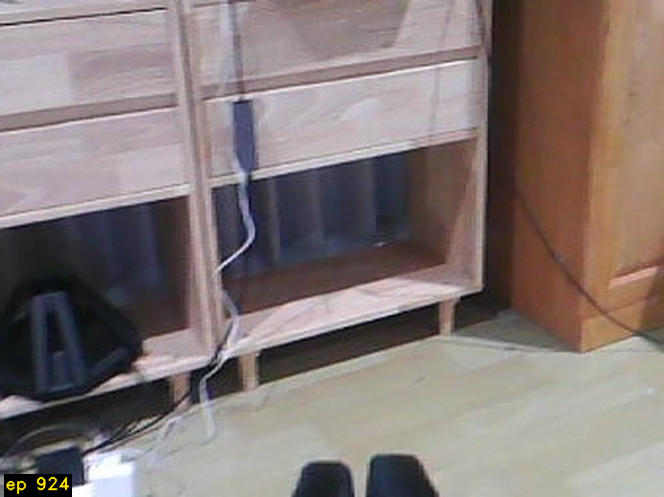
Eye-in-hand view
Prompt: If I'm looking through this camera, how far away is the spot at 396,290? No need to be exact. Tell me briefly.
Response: The z-distance from the camera to the spot at 396,290 is 2.0 m.

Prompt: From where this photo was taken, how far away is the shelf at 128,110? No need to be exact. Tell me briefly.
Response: The range from the camera to the shelf at 128,110 is 1.6 m.

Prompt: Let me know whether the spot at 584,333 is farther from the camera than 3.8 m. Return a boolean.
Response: false

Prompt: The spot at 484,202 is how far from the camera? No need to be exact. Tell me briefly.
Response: The depth of the spot at 484,202 is 2.0 m.

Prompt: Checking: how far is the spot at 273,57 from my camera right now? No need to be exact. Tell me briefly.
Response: Measured from the camera, the spot at 273,57 is 1.6 m away.

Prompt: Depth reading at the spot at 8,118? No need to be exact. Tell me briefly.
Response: From where the picture was taken, the spot at 8,118 is about 1.5 m away.

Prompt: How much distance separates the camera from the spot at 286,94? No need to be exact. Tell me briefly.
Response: The depth of the spot at 286,94 is 1.7 m.

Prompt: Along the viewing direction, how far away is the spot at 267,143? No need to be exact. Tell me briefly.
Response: The spot at 267,143 sits 1.7 m from the camera.

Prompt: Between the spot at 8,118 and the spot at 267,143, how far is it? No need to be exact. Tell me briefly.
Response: From the spot at 267,143 to the spot at 8,118 it is 0.4 m.

